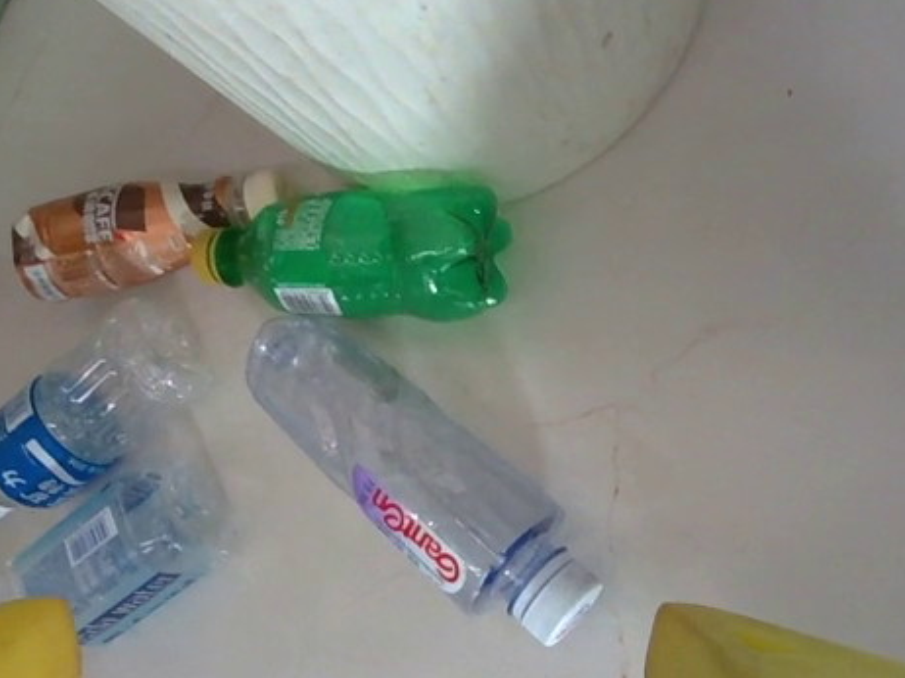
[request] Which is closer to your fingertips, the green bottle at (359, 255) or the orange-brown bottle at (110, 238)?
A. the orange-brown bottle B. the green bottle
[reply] B. the green bottle
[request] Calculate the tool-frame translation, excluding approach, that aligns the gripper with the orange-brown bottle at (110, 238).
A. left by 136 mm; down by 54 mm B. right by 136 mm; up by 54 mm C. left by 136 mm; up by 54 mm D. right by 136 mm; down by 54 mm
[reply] A. left by 136 mm; down by 54 mm
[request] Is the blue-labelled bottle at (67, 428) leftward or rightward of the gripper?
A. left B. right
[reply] A. left
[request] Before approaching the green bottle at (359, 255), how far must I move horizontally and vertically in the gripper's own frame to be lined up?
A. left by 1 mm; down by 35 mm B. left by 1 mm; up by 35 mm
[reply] A. left by 1 mm; down by 35 mm
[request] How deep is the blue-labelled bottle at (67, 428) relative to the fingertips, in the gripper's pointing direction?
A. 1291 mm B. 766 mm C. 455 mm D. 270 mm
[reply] D. 270 mm
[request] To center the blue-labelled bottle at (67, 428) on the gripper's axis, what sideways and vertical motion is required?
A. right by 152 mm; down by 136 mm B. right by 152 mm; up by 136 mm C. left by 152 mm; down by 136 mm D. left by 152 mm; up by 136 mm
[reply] C. left by 152 mm; down by 136 mm
